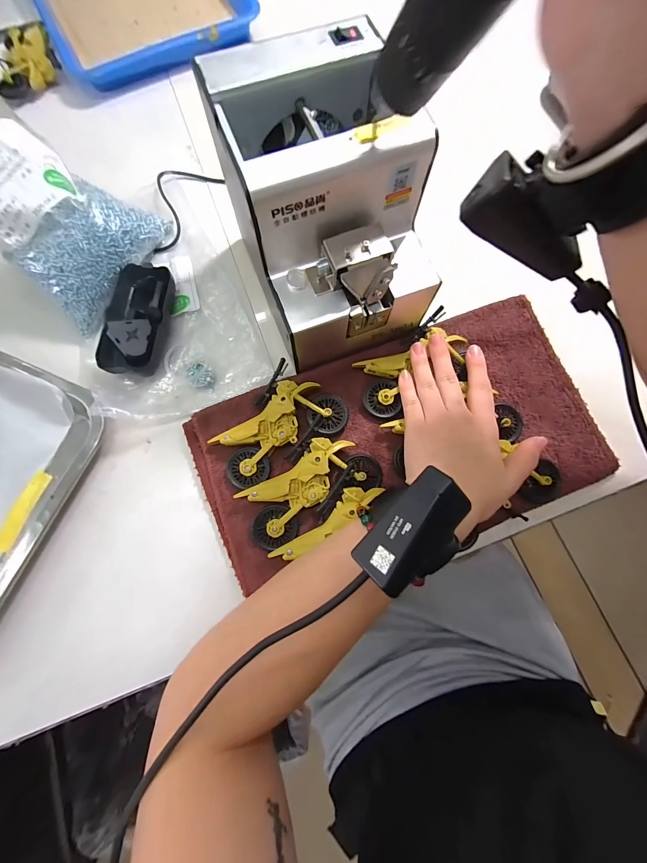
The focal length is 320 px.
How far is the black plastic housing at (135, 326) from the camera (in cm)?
30.5
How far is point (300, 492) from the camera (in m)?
0.259
